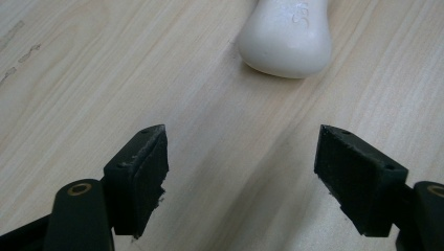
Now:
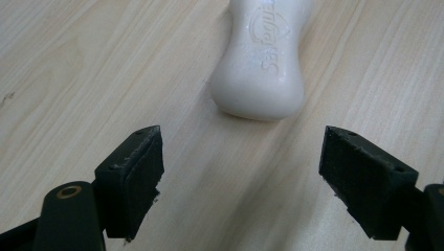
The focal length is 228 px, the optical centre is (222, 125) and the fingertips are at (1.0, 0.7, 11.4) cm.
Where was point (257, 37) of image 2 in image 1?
out of view
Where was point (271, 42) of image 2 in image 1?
out of view
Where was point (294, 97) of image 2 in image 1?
[323, 53]
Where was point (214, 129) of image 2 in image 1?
[237, 87]
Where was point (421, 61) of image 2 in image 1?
out of view
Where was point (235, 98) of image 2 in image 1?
[263, 50]
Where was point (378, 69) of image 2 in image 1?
[404, 38]
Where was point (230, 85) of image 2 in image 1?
[260, 36]
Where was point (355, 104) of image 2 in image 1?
[379, 69]
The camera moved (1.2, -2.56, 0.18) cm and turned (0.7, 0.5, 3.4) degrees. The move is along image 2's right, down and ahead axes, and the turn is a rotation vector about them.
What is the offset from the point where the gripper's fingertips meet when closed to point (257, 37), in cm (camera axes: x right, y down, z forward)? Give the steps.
Match in image 1: out of view, so can't triangulate
Depth by eye ≈ 12.3 cm
Right of the camera = (x − centre x) × depth ÷ focal length = (257 − 222) × 12.3 ÷ 228 = 1.9 cm
Down from the camera = (y − centre y) × depth ÷ focal length = (37 − 125) × 12.3 ÷ 228 = -4.7 cm
From the fingertips = (right, down, depth) − fingertips = (1.9, -4.7, 12.3) − (1.0, 0.7, 11.4) = (0.9, -5.4, 0.9) cm
Between the fingers? no
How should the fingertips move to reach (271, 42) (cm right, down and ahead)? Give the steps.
Match in image 1: out of view, so can't triangulate
Depth by eye ≈ 12.1 cm
Right of the camera = (x − centre x) × depth ÷ focal length = (271 − 222) × 12.1 ÷ 228 = 2.6 cm
Down from the camera = (y − centre y) × depth ÷ focal length = (42 − 125) × 12.1 ÷ 228 = -4.4 cm
From the fingertips = (right, down, depth) − fingertips = (2.6, -4.4, 12.1) − (1.0, 0.7, 11.4) = (1.6, -5.1, 0.7) cm
Between the fingers? no
